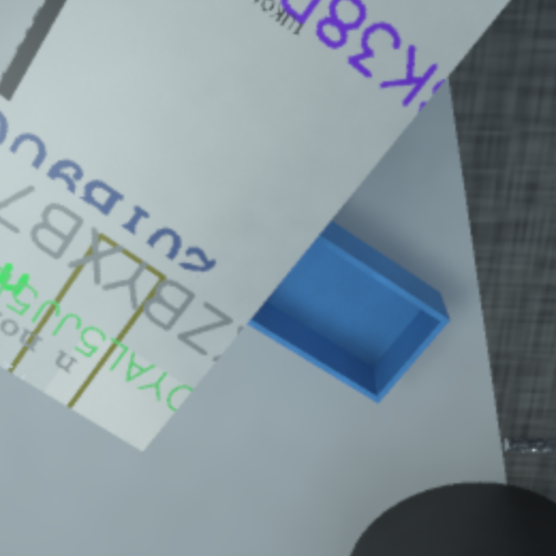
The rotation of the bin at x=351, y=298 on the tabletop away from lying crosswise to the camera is 34°.
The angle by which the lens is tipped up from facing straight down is 23°.
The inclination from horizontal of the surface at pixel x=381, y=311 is 0°.
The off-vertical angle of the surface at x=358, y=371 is 2°.
